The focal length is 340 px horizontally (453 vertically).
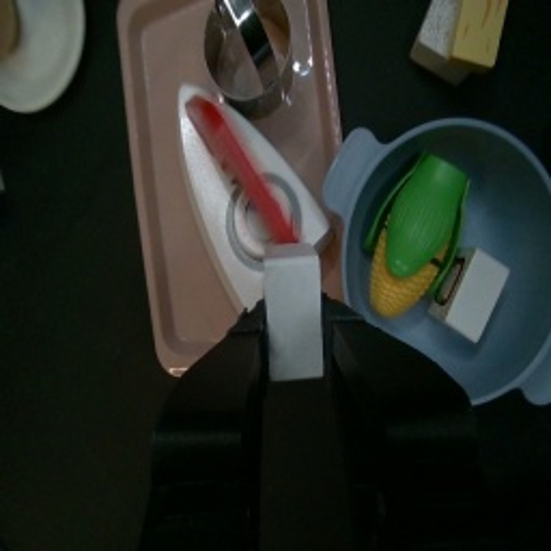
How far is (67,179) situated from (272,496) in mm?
245

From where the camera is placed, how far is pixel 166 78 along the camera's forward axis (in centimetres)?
25.3

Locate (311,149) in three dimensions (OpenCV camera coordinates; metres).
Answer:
(0.024, -0.066, 0.238)

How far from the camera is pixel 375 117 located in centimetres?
23.5

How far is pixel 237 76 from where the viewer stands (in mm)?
240

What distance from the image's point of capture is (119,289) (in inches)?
10.38

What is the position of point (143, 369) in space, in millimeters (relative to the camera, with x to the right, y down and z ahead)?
(-104, 55, 261)

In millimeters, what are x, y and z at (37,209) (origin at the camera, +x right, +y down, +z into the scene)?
(-195, -39, 272)

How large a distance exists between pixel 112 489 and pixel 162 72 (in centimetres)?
24.7

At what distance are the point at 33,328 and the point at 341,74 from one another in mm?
284

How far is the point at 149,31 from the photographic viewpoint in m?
0.254

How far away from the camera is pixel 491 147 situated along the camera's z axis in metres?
0.184

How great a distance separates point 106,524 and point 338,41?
32.8 cm

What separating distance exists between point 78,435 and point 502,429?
0.314m

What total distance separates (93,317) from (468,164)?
27.9 cm

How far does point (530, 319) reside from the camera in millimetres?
193

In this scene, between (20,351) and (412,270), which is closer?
(412,270)

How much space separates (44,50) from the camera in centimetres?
27.0

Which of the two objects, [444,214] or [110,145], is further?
[110,145]

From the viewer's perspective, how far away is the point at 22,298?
275mm
